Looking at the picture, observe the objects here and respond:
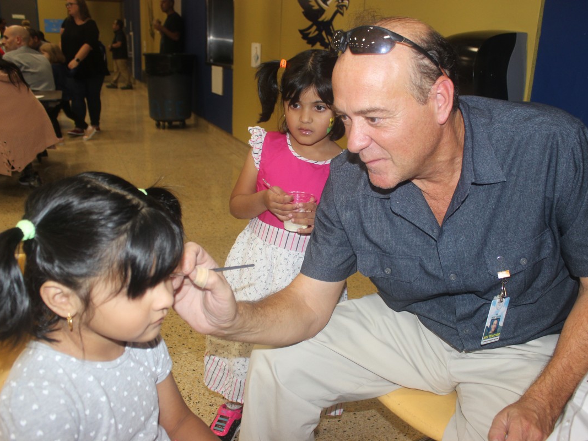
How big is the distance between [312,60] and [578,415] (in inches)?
57.6

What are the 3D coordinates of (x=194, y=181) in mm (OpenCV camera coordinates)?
(-989, -385, 5069)

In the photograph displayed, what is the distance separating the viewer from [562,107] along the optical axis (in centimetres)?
228

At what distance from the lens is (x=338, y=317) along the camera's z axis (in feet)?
5.24

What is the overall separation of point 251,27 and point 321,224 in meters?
4.62

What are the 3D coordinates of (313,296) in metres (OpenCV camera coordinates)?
(0.06, 0.23, 1.55)

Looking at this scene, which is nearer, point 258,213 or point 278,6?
point 258,213

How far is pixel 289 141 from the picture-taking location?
6.90 feet

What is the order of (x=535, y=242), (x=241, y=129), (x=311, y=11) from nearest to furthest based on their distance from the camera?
(x=535, y=242)
(x=311, y=11)
(x=241, y=129)

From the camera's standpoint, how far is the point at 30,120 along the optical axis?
421 cm

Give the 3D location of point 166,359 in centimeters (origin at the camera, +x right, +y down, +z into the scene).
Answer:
(-31, 34, 124)

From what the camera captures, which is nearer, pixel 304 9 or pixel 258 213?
pixel 258 213

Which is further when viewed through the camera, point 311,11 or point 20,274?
point 311,11

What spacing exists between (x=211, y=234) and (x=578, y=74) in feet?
8.14

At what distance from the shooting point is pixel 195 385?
2202 mm

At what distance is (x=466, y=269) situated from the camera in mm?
1387

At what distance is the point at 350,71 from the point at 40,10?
17751 mm

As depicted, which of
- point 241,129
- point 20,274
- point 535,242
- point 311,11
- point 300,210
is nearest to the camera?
point 20,274

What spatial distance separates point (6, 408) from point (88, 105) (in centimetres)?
658

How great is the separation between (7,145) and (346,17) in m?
2.83

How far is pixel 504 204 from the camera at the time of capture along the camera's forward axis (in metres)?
1.38

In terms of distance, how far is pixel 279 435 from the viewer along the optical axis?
1452 millimetres

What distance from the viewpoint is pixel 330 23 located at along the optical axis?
13.1 feet
